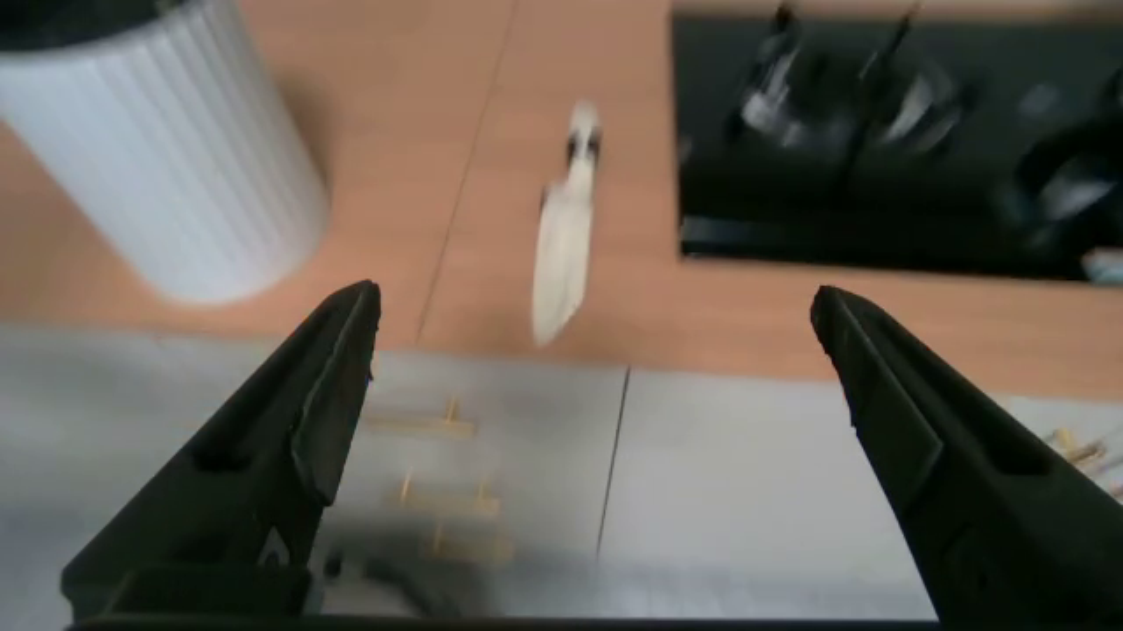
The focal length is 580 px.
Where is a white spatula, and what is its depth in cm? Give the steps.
Pixel: (567, 200)
Edges: (541, 221), (590, 226)
Span in pixels = √((590 - 541)² + (226 - 221)²) = 49 px
Real span ≈ 4.0 cm
Depth = focal length × real span / span in pixels = 580 × 4.0 / 49 = 47.3 cm
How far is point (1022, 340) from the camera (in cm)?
42.2
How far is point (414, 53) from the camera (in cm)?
60.6
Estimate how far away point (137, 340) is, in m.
0.43
